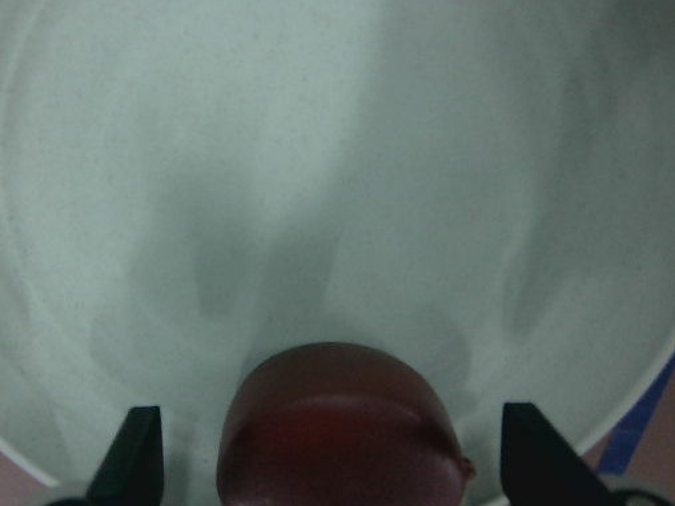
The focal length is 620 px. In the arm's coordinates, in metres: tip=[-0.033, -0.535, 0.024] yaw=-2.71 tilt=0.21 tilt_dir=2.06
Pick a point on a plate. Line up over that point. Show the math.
Plate: at (192, 128)
Spot straight below the gripper: (328, 424)
Error right in the image ≈ -0.034 m
Error up in the image ≈ 0.074 m
Image right, in the arm's axes = (cos(yaw), sin(yaw)) = (cos(-2.71), sin(-2.71)) = (-0.908, -0.418)
Image up, in the arm's axes = (-sin(yaw), cos(yaw)) = (0.418, -0.908)
Move = error right × image right + error up × image up = -0.034 × (-0.908, -0.418) + 0.074 × (0.418, -0.908) = (0.062, -0.053) m
Goal = tip + move = (-0.033, -0.535) + (0.062, -0.053) = (0.029, -0.588) m
Distance to move = √(0.062² + (-0.053)²) = 0.082 m
Lined up before moving (within 0.02 m)? 0.082 ≥ 0.02, so no
